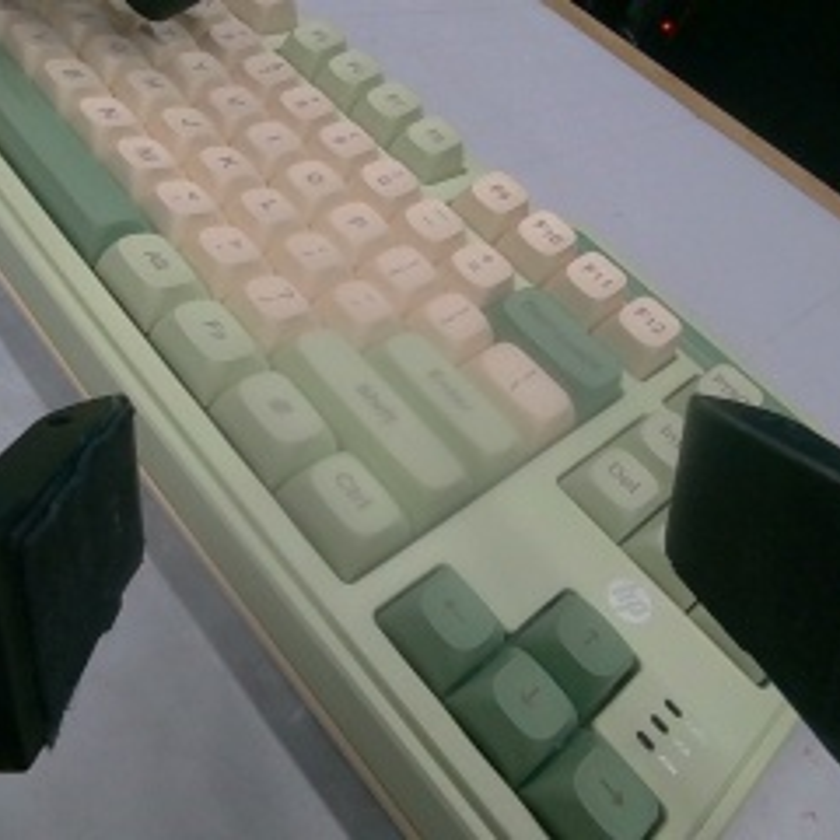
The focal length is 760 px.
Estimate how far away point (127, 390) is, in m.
0.16
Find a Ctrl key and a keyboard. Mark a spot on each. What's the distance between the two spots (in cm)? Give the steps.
Ctrl key: at (337, 502), depth ≈ 14.4 cm
Keyboard: at (411, 376), depth ≈ 17.0 cm
Gap across the image ≈ 3.0 cm
Depth gap = 17.0 − 14.4 = 2.6 cm
Distance = √(gap across the image² + depth gap²) = √(3.0² + 2.6²) = 4.0 cm
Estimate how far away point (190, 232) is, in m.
0.18
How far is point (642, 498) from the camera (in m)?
0.17
